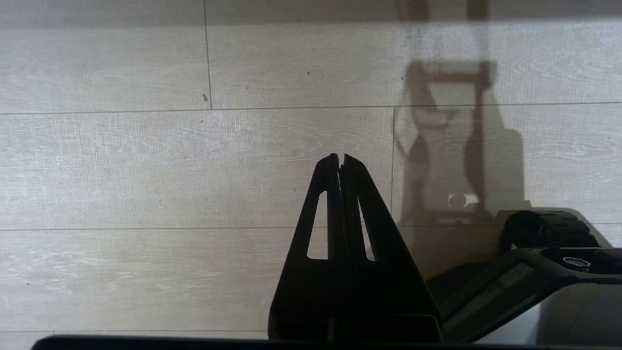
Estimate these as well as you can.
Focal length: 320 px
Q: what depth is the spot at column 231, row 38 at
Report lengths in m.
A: 0.479 meters.
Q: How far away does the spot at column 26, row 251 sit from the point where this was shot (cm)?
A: 55.3 centimeters.
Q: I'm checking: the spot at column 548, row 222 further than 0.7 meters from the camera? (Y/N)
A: N.
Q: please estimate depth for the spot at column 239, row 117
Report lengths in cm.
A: 50.1 centimeters.
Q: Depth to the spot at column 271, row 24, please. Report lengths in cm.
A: 47.3 centimeters.
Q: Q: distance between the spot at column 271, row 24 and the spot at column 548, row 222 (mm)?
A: 481 millimeters.
